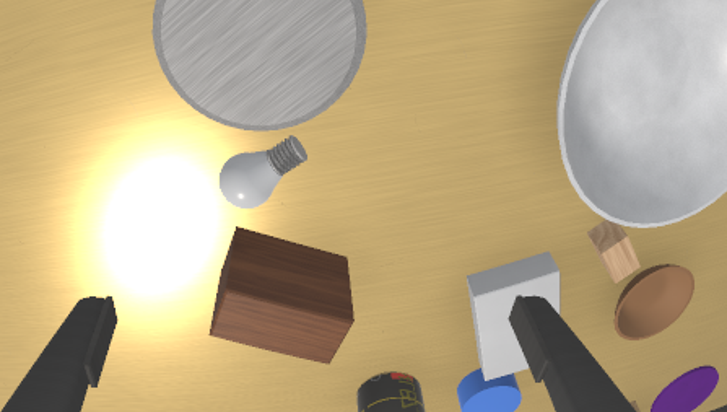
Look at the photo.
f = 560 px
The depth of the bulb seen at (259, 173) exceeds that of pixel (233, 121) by eleven centimetres.
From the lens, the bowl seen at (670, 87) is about thirty-two centimetres away.
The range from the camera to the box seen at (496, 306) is thirty-seven centimetres.
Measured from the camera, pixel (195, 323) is thirty-nine centimetres away.
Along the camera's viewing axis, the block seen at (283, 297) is thirty-one centimetres out.
